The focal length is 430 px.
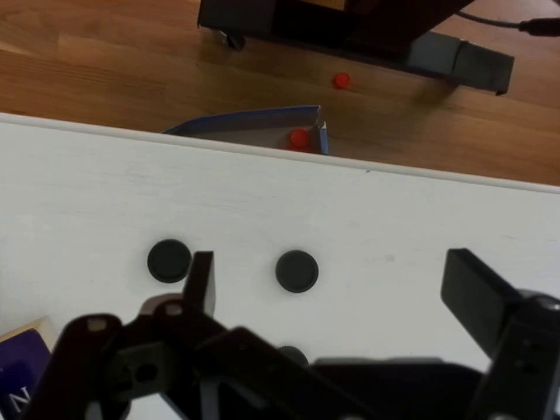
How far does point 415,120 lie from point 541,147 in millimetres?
315

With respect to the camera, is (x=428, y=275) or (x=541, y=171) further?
(x=541, y=171)

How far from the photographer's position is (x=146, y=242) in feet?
0.982

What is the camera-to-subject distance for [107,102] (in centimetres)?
89.7

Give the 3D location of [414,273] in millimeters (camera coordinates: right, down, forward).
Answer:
(102, 49, 332)

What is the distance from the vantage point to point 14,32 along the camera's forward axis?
2.854ft

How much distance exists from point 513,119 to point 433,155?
0.682 ft

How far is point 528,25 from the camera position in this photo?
77.4 centimetres

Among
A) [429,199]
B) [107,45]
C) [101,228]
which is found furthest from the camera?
[107,45]

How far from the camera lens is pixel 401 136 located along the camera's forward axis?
0.979m

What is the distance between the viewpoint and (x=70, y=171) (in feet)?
0.943

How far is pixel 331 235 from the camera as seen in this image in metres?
0.321

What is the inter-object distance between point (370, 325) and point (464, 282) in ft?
0.625

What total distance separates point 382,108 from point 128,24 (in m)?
0.579

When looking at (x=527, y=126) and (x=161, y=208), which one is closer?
(x=161, y=208)

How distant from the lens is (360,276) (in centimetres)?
32.6

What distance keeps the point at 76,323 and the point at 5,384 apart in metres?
0.216

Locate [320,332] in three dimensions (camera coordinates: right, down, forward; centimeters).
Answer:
(3.0, 9.2, 32.4)

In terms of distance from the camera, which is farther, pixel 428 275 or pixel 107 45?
pixel 107 45

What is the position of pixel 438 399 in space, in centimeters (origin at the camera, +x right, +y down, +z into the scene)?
(3.2, 3.8, 8.8)

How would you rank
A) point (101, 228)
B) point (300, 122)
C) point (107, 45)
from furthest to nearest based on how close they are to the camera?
1. point (107, 45)
2. point (300, 122)
3. point (101, 228)

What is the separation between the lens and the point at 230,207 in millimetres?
308

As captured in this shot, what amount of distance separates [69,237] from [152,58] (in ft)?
2.341
